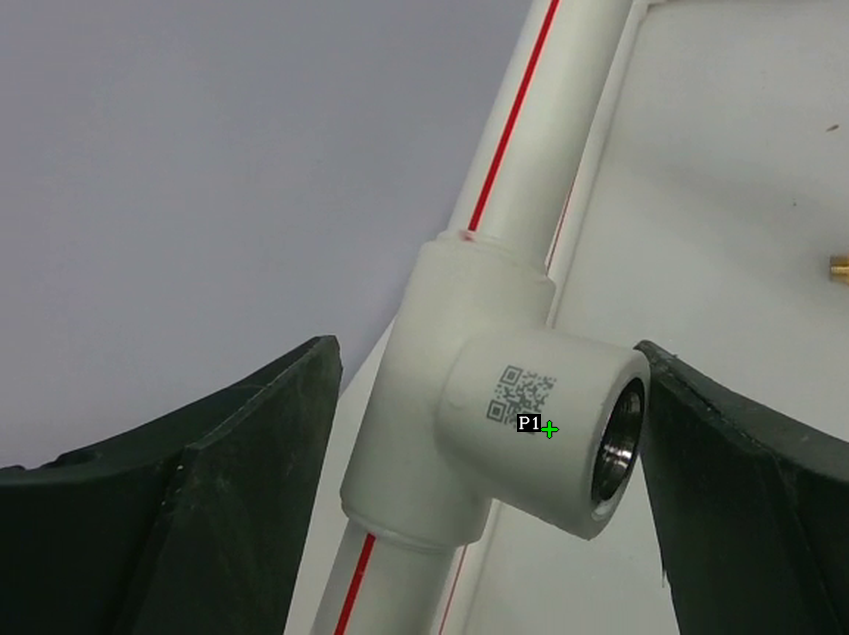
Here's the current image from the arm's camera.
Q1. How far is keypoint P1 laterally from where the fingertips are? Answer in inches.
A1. About 0.5 in right.

